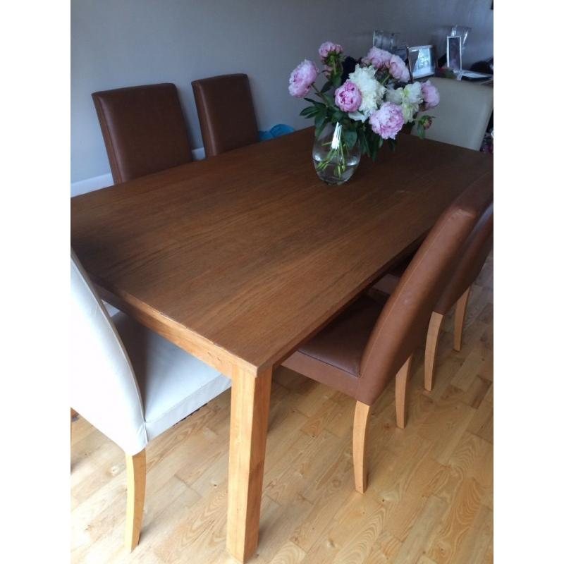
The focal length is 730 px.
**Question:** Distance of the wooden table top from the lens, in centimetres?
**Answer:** 228 centimeters or so.

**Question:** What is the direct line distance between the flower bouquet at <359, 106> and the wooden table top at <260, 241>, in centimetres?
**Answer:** approx 58 centimeters

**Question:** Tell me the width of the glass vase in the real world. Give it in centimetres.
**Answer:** About 17 centimeters.

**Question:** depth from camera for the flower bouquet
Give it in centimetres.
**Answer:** Its depth is about 243 centimeters.

